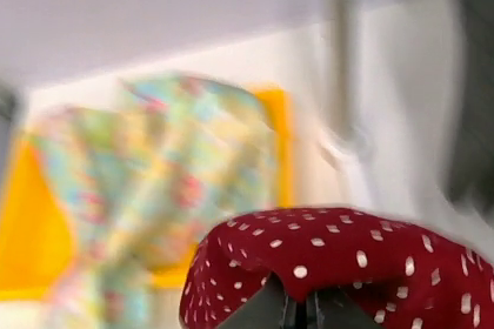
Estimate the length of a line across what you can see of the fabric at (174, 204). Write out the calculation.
Physical size: about 25.8 cm
Edges: (63, 210), (273, 200)
Size in pixels = sqrt((273 - 63)^2 + (210 - 200)^2) = 210 px
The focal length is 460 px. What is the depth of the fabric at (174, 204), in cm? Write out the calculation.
Depth = focal length * physical size / size in pixels = 460 * 25.8 / 210 = 56.5 cm
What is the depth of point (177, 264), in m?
0.546
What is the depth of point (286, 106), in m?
0.576
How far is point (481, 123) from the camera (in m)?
0.345
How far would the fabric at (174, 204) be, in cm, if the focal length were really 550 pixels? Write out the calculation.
Depth = focal length * physical size / size in pixels = 550 * 25.8 / 210 = 67.6 cm
